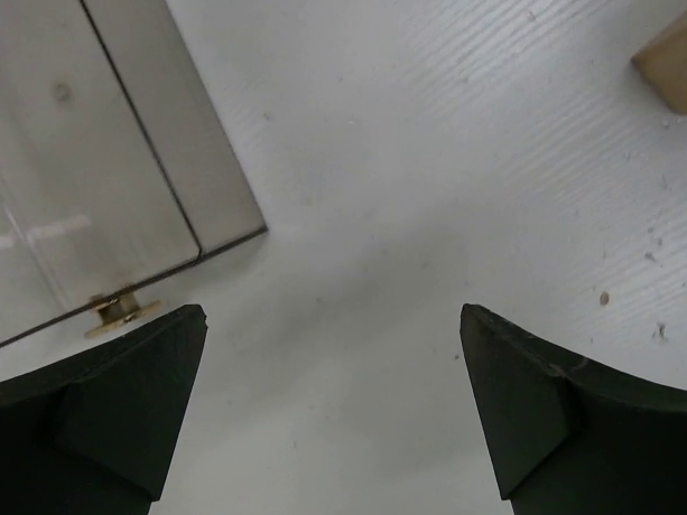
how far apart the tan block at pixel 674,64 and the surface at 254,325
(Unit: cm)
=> 20.9
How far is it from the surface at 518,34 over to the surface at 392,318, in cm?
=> 13.4
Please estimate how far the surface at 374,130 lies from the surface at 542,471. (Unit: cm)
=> 15.2
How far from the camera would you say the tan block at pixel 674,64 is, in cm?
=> 14.1
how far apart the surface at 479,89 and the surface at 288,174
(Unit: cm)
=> 9.3
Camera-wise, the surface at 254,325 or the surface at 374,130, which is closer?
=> surface at 374,130
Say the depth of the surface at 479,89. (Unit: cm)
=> 18.2
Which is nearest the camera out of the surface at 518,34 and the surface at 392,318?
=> surface at 518,34
